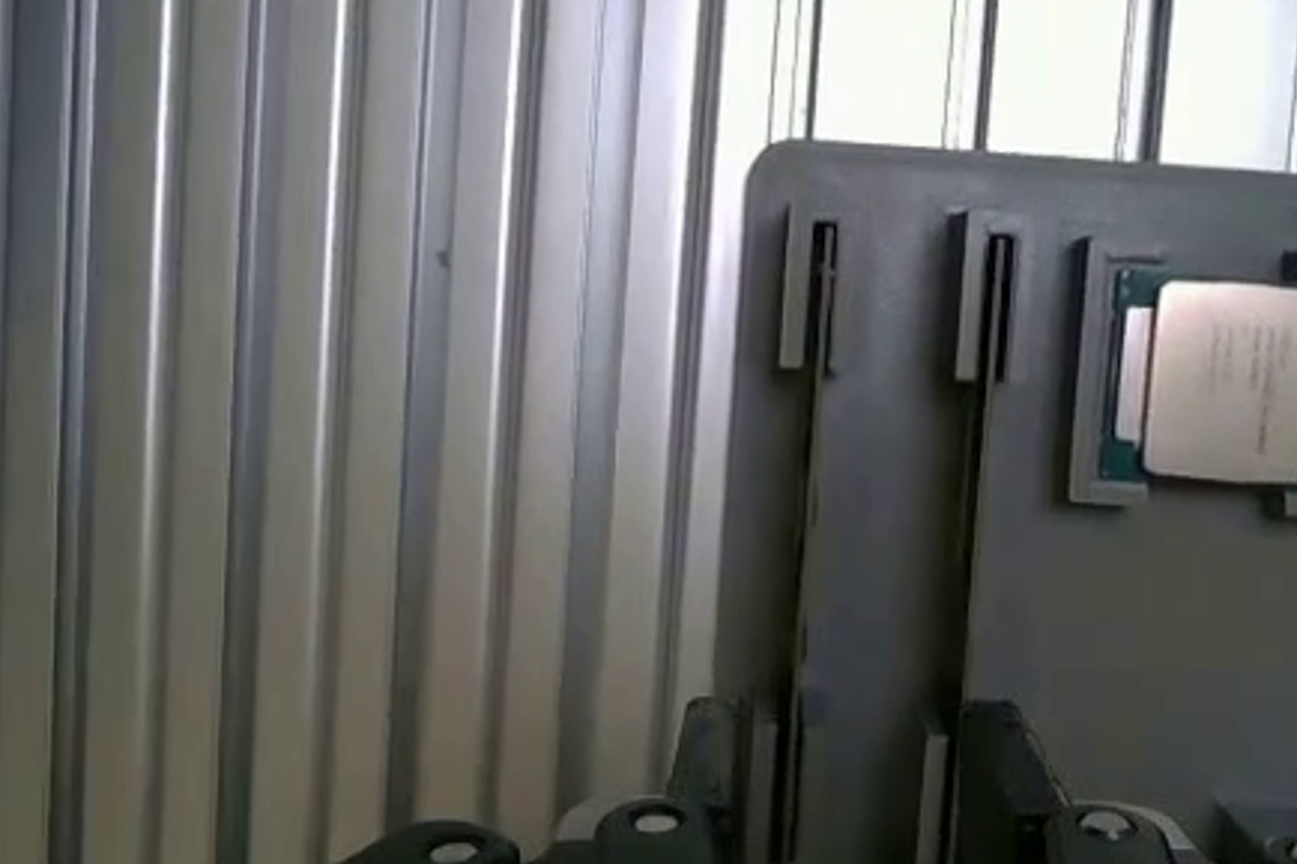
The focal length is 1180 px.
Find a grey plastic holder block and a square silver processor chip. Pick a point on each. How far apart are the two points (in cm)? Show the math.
Grey plastic holder block: pixel (1199, 650), depth ≈ 26.7 cm
Square silver processor chip: pixel (1241, 351), depth ≈ 25.0 cm
Difference in the image plane ≈ 6.7 cm
Depth difference = 26.7 − 25.0 = 1.7 cm
Total distance = √(difference in the image plane² + depth difference²) = √(6.7² + 1.7²) = 6.9 cm
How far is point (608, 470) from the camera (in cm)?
27.4
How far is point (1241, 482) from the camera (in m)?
0.252
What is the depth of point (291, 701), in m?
0.275
